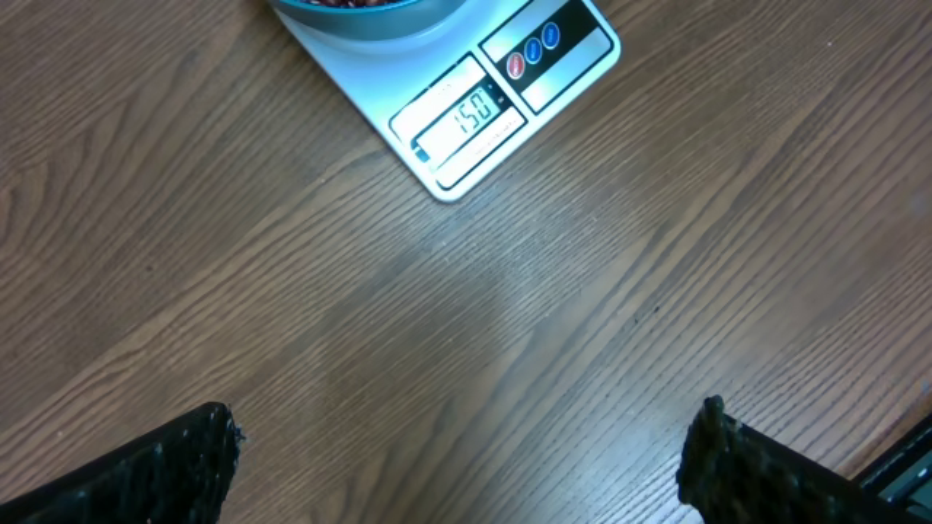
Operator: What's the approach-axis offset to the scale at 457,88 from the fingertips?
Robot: 23.4 cm.
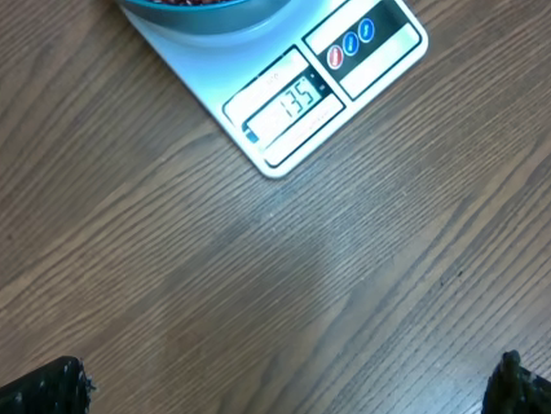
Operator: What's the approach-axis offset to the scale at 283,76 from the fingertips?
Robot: 23.4 cm.
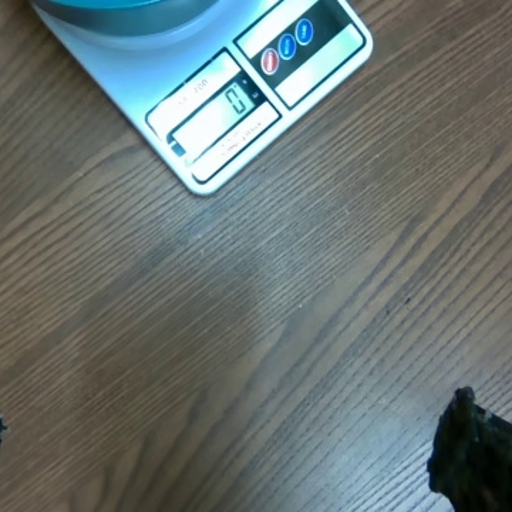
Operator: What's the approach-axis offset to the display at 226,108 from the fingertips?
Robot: 22.8 cm.
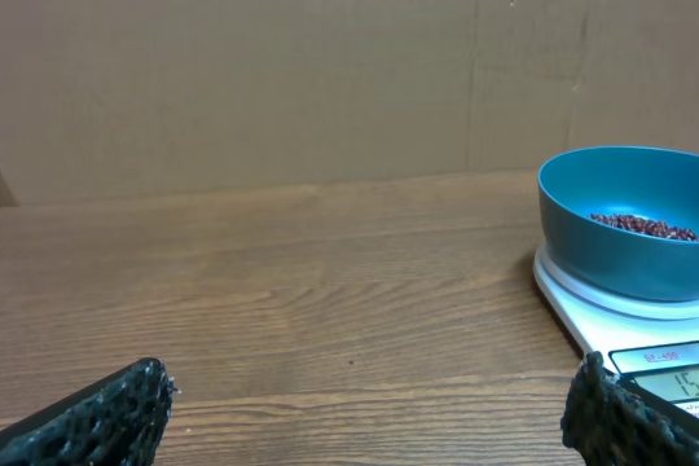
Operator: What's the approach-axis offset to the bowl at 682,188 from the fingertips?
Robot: 27.5 cm.
